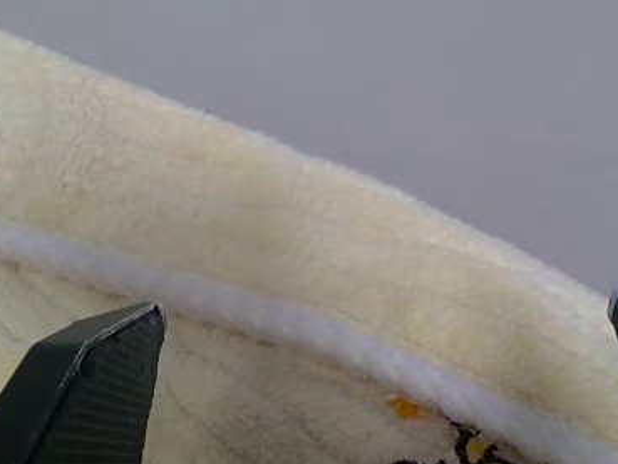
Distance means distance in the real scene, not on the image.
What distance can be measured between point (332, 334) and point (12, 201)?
0.079m

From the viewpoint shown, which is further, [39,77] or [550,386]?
[39,77]

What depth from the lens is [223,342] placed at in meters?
0.133

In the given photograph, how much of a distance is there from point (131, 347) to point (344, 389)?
4.9 centimetres

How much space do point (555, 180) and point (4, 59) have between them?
0.148m

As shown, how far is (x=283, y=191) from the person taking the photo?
0.148 m

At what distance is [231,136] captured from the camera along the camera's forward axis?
0.526ft

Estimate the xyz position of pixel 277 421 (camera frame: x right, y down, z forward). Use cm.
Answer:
(-0.6, 3.5, 11.9)

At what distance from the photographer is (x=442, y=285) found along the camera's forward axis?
5.09 inches

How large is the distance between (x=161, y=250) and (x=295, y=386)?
42 mm

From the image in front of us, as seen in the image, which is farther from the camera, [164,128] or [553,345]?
[164,128]

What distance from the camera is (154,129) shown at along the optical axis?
0.162m

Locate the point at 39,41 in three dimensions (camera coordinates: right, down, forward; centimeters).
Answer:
(-7.8, -5.5, 19.8)

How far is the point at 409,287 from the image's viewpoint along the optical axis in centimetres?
13.0

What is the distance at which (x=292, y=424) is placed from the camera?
11.9 centimetres

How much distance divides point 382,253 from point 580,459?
5.4 cm

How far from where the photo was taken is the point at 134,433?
0.088 m

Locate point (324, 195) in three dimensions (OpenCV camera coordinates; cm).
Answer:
(0.3, -0.8, 14.6)

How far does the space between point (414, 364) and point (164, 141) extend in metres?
0.080

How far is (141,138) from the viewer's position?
0.160 meters
